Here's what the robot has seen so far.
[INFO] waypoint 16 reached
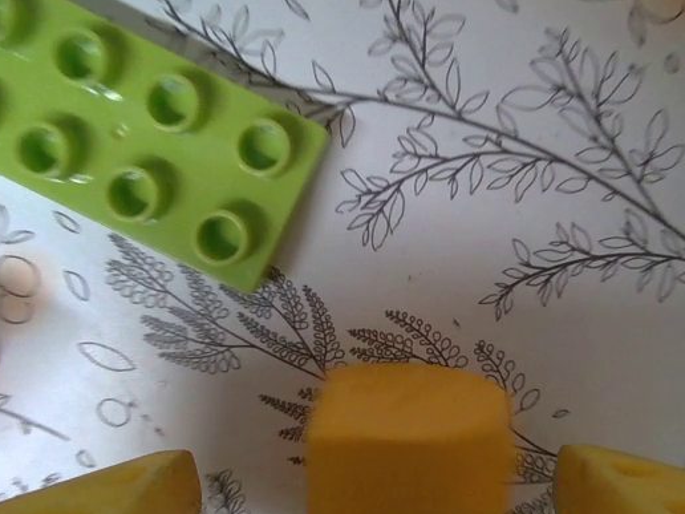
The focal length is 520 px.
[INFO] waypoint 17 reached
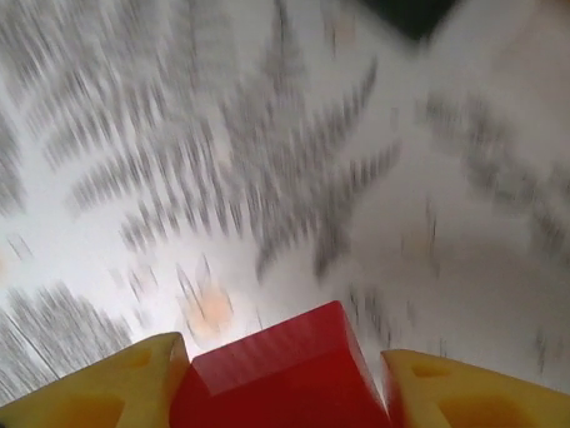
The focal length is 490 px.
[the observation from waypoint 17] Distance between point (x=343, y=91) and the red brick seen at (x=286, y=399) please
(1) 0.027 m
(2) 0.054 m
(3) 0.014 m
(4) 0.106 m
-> 4
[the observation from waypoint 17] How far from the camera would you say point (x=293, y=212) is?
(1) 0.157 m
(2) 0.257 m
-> 1
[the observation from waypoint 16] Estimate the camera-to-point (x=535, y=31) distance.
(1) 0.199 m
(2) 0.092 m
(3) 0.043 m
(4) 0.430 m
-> 2
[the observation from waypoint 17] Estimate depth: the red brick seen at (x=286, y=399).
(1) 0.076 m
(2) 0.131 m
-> 1
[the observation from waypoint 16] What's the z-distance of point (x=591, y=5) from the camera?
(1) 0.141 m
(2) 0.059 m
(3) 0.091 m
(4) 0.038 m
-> 3
